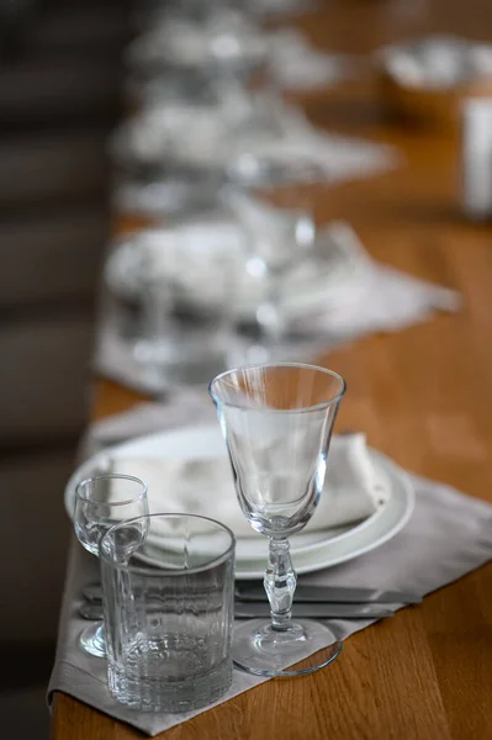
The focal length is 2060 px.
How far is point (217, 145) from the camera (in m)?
2.874
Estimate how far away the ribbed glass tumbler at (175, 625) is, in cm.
123.6
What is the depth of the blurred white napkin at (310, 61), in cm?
396.0
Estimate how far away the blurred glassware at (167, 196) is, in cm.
253.5
